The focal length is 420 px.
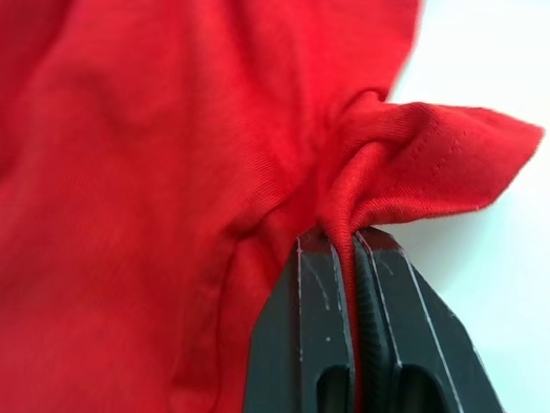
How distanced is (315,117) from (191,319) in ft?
0.195

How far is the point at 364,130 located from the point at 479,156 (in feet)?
0.082

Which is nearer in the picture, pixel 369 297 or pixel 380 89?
pixel 369 297

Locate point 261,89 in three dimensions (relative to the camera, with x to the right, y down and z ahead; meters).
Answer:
(-0.003, -0.032, 0.112)

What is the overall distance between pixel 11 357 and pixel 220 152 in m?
0.075

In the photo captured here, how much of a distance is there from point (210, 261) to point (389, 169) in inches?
1.86

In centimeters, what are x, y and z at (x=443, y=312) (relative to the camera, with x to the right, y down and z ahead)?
(2.7, 1.7, 6.4)

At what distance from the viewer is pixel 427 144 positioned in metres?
0.086

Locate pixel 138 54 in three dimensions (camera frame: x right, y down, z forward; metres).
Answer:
(-0.040, -0.045, 0.122)

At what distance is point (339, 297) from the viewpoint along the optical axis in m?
0.065

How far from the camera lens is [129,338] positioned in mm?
107

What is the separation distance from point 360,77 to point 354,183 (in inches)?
1.56

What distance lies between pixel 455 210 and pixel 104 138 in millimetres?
95

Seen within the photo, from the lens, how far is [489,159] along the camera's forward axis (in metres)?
0.086

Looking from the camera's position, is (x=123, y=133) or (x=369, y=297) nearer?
(x=369, y=297)

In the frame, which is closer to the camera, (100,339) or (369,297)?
(369,297)

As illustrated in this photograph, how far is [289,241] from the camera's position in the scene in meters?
0.097

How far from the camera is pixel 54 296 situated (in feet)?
0.366

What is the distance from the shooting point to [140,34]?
0.123 m

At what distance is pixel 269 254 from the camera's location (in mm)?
99

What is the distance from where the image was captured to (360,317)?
70 mm
